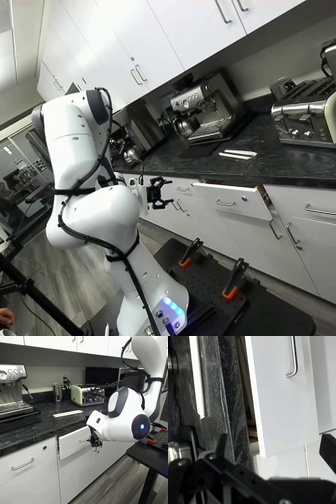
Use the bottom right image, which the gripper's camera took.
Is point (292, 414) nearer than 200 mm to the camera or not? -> No.
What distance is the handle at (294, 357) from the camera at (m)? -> 0.336 m.
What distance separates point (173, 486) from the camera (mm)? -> 85 mm.
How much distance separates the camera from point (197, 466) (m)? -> 0.111 m.
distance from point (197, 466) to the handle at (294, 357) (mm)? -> 296 mm.
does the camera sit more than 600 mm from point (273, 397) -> No.
